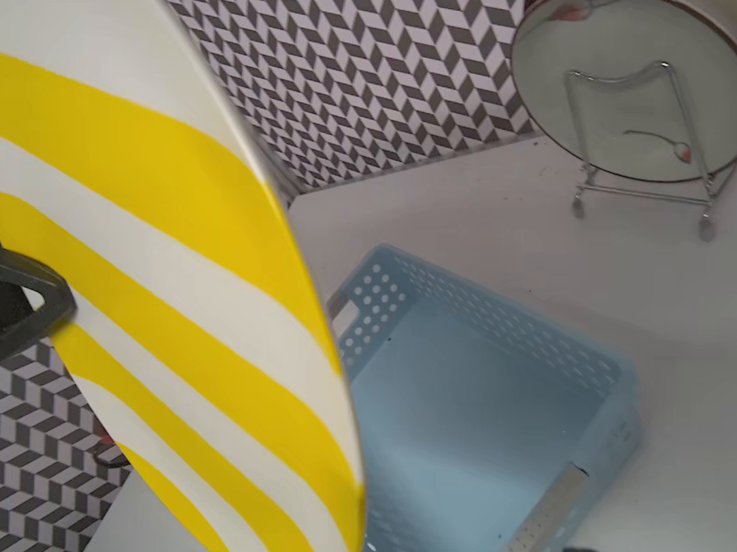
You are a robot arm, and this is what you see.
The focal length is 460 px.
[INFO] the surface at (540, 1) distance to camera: 314 millimeters
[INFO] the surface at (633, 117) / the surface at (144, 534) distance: 638 millimeters
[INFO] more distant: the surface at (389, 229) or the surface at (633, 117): the surface at (389, 229)
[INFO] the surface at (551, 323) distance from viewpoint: 303 millimeters
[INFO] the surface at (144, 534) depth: 530 millimeters
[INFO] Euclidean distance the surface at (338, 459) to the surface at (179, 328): 72 millimeters
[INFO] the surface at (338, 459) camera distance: 116 millimeters
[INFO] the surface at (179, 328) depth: 152 millimeters
